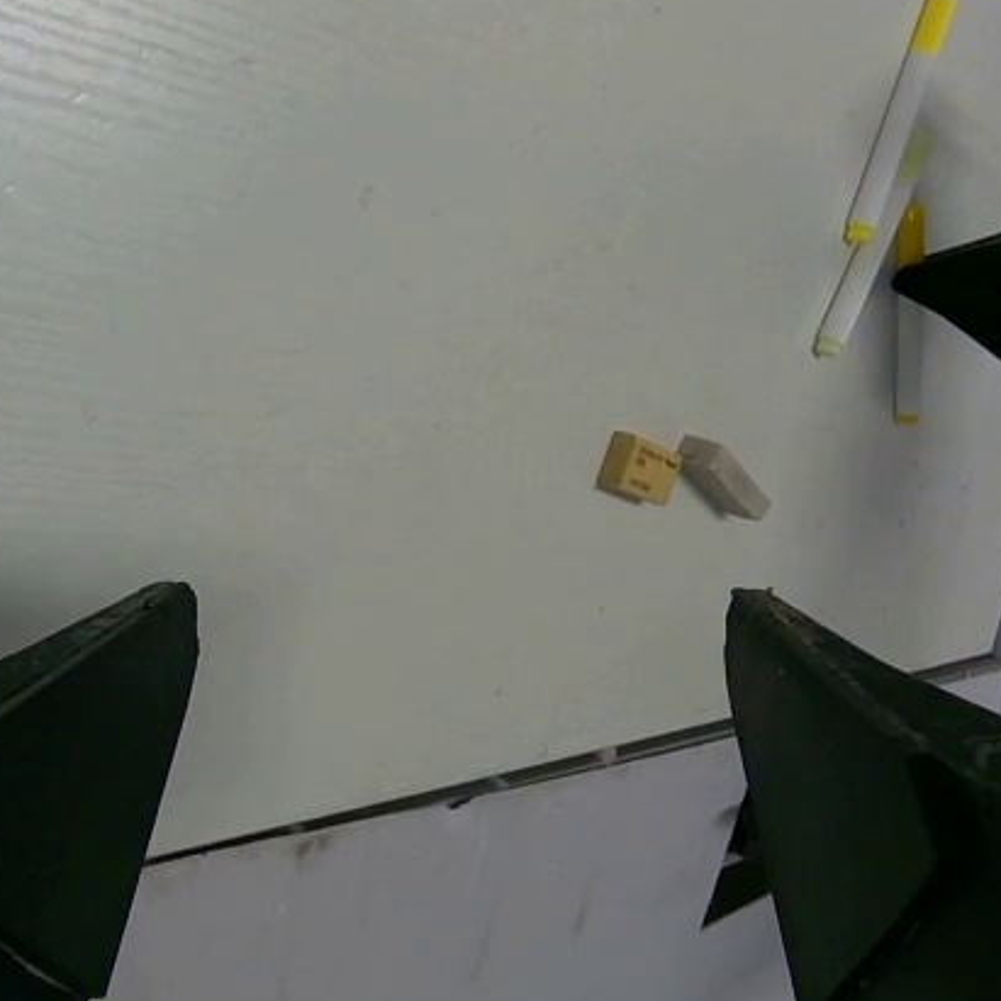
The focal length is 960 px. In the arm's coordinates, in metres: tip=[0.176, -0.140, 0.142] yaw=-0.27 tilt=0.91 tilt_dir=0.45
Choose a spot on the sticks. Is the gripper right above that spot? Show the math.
Sticks: at (895, 113)
Going straight down, the gripper lands at: (100, 435)
Error right in the picture ≈ 0.384 m
Error up in the picture ≈ 0.087 m
Picture right, in the arm's axes = (cos(yaw), sin(yaw)) = (cos(-0.27), sin(-0.27)) = (0.964, -0.267)
Picture up, in the arm's axes = (-sin(yaw), cos(yaw)) = (0.267, 0.964)
Move = error right × picture right + error up × picture up = 0.384 × (0.964, -0.267) + 0.087 × (0.267, 0.964) = (0.393, -0.019) m
Target = tip + move = (0.176, -0.140) + (0.393, -0.019) = (0.569, -0.159) m
Distance to move = √(0.393² + (-0.019)²) = 0.393 m
Lined up (within 0.02 m)? 0.393 ≥ 0.02, so no
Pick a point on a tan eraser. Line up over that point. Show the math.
Tan eraser: at (639, 468)
Going straight down, the gripper lands at: (100, 435)
Error right in the picture ≈ 0.198 m
Error up in the picture ≈ -0.048 m
Picture right, in the arm's axes = (cos(yaw), sin(yaw)) = (cos(-0.27), sin(-0.27)) = (0.964, -0.267)
Picture up, in the arm's axes = (-sin(yaw), cos(yaw)) = (0.267, 0.964)
Move = error right × picture right + error up × picture up = 0.198 × (0.964, -0.267) + (-0.048) × (0.267, 0.964) = (0.178, -0.099) m
Target = tip + move = (0.176, -0.140) + (0.178, -0.099) = (0.354, -0.239) m
Distance to move = √(0.178² + (-0.099)²) = 0.204 m
Lined up before the move (within 0.02 m)? 0.204 ≥ 0.02, so no
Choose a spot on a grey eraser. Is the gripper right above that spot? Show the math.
Grey eraser: at (724, 478)
Going straight down, the gripper lands at: (100, 435)
Error right in the picture ≈ 0.246 m
Error up in the picture ≈ -0.061 m
Picture right, in the arm's axes = (cos(yaw), sin(yaw)) = (cos(-0.27), sin(-0.27)) = (0.964, -0.267)
Picture up, in the arm's axes = (-sin(yaw), cos(yaw)) = (0.267, 0.964)
Move = error right × picture right + error up × picture up = 0.246 × (0.964, -0.267) + (-0.061) × (0.267, 0.964) = (0.221, -0.124) m
Target = tip + move = (0.176, -0.140) + (0.221, -0.124) = (0.397, -0.264) m
Distance to move = √(0.221² + (-0.124)²) = 0.253 m
Lined up (within 0.02 m)? 0.253 ≥ 0.02, so no
